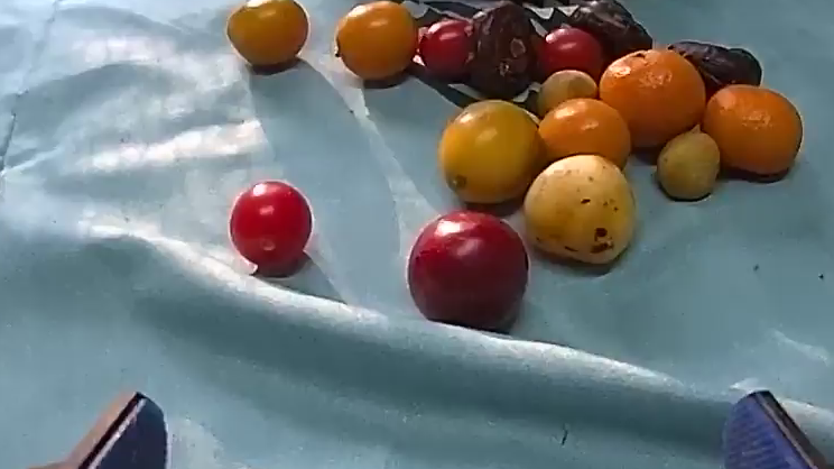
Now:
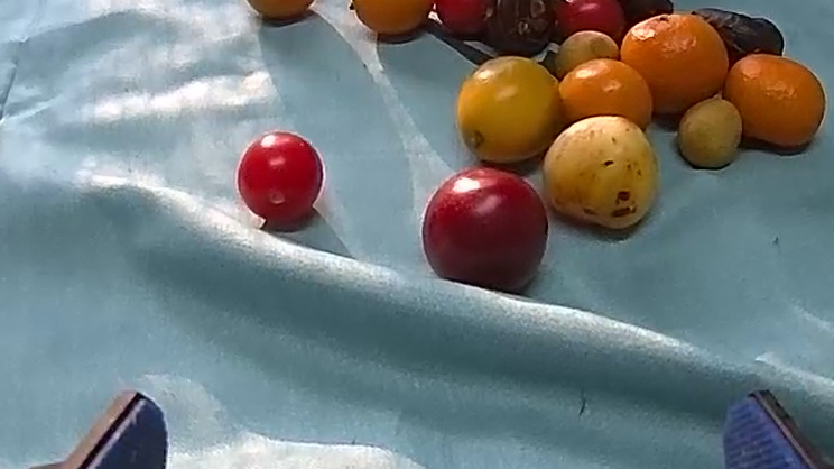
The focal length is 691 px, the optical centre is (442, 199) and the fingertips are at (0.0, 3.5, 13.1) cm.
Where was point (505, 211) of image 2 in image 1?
[485, 252]
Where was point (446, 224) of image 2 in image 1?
[430, 267]
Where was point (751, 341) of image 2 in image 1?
[729, 369]
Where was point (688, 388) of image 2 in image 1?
[666, 417]
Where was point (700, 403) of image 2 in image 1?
[678, 431]
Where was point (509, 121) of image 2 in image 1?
[489, 164]
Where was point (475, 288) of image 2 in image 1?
[458, 328]
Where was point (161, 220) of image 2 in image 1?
[159, 268]
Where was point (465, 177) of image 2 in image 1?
[447, 221]
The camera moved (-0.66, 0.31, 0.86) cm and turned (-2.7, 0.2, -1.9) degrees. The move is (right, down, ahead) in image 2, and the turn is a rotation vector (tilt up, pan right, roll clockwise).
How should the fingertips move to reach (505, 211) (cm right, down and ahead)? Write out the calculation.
Same point in image 1: (485, 252)
Lens distortion: small
Corrected for the turn = (485, 252) rotated by (2.7, -0.2, 1.9) degrees = (481, 221)
Parallax in x = 481 - 505 = -24 px
Pixels from centre = 481 - 442 = 39 px
Depth = (focal length * move right - pixels from centre * move ahead) / parallax = (691 * (-0.66) - 39 * 0.86) / (-24) = (-456.06 - 33.54) / (-24) = -489.6 / (-24) = 20.4 cm
Right of the camera = (x - centre x) * depth / focal length = (505 - 442) * 20.4 / 691 = 1.9 cm
Down from the camera = (y - centre y) * depth / focal length = (211 - 199) * 20.4 / 691 = 0.4 cm
From the fingertips = (right, down, depth) - fingertips = (1.9, 0.4, 20.4) - (0.0, 3.5, 13.1) = (1.9, -3.1, 7.3) cm
If I closed now, would that point be between the fingertips? no
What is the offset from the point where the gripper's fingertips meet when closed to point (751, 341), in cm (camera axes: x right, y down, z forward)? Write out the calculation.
Same point in image 1: (729, 369)
Lens distortion: too large to triangulate
Depth by eye: about 20.3 cm
Right of the camera: about 10.0 cm
Down from the camera: about 4.6 cm
From the fingertips = (right, down, depth) - fingertips = (10.0, 4.6, 20.3) - (0.0, 3.5, 13.1) = (10.0, 1.1, 7.2) cm
If I closed now, would that point be between the fingertips? no
